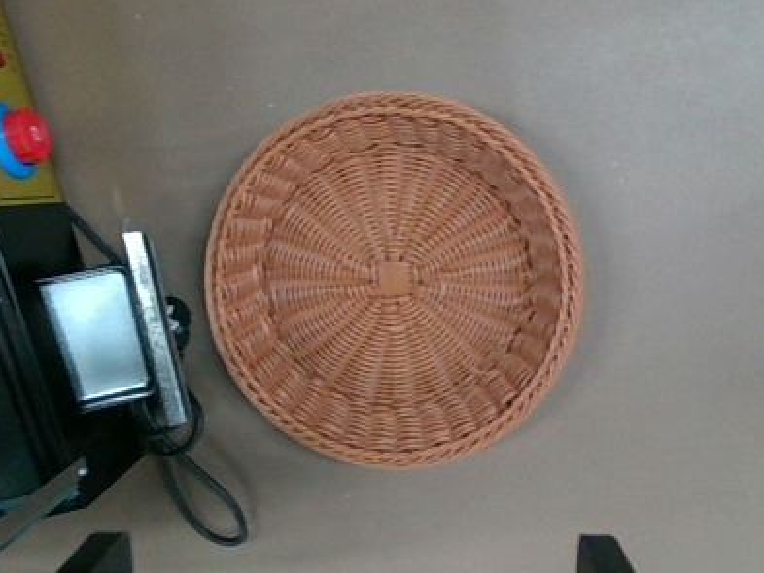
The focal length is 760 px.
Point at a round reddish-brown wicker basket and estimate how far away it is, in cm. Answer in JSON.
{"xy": [393, 278], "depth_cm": 61.5}
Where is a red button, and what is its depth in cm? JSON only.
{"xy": [18, 138], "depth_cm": 54.6}
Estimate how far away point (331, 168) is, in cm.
60.5
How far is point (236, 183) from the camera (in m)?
0.574
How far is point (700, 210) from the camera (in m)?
0.615
